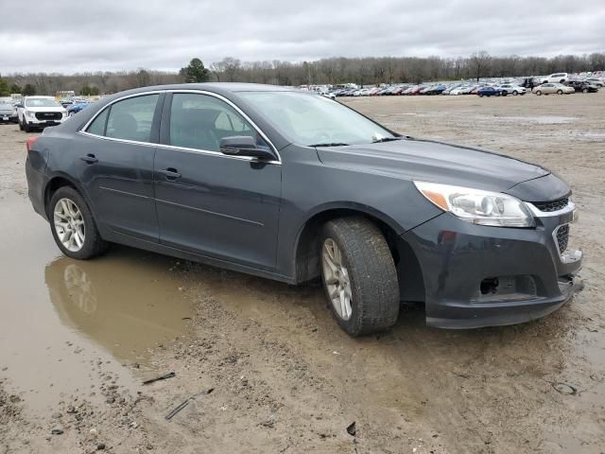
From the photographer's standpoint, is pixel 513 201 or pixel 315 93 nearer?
pixel 513 201

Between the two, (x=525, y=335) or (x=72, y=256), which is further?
(x=72, y=256)

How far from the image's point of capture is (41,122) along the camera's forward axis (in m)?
24.6

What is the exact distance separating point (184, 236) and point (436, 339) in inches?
81.3

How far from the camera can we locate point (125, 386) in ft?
10.5

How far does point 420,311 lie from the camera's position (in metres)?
4.08

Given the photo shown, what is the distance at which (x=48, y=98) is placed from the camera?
25.7 metres

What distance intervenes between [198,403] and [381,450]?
102cm

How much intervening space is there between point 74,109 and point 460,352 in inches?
2058

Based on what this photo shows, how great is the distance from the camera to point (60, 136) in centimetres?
534

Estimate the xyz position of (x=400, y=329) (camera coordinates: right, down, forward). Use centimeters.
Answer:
(67, 70, 381)

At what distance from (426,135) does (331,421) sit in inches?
621

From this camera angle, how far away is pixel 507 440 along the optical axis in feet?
8.68

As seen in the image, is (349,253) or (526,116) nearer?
(349,253)

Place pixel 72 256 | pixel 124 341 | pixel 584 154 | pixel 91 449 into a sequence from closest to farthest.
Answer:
1. pixel 91 449
2. pixel 124 341
3. pixel 72 256
4. pixel 584 154

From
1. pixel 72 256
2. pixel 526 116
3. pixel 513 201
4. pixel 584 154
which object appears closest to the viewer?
pixel 513 201

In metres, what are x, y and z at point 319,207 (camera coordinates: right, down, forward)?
(0.11, -0.12, 3.56)

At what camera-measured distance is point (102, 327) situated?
4.01 metres

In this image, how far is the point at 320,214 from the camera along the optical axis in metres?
3.64

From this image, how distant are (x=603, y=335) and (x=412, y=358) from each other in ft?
4.39

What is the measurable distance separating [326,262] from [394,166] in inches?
31.4

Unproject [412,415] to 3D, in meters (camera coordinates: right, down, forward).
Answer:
(0.57, 0.97, 2.86)

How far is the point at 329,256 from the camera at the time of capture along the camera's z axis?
3.74 m
